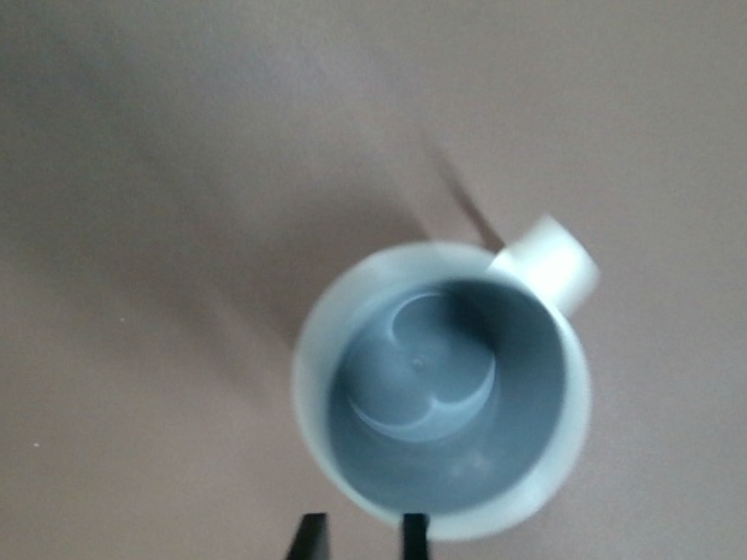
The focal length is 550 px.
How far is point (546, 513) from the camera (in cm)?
28.2
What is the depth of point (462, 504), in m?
0.23
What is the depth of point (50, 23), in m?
0.21
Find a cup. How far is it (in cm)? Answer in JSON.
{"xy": [441, 382], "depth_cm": 25.7}
